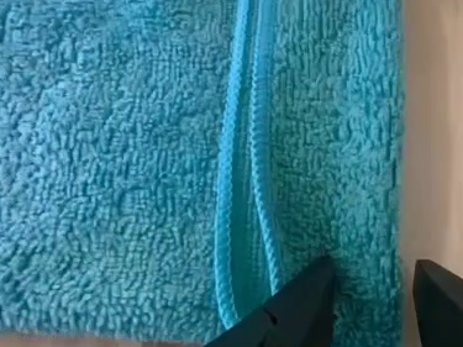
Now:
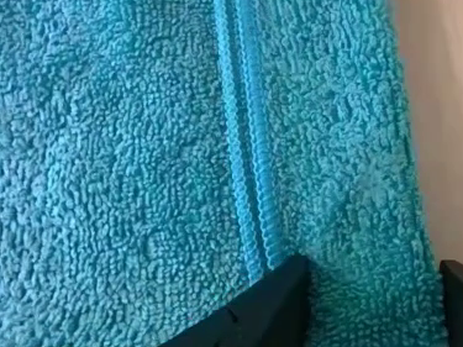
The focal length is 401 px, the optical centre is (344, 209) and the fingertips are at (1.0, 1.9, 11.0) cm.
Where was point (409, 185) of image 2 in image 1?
[389, 205]
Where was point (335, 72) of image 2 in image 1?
[343, 94]
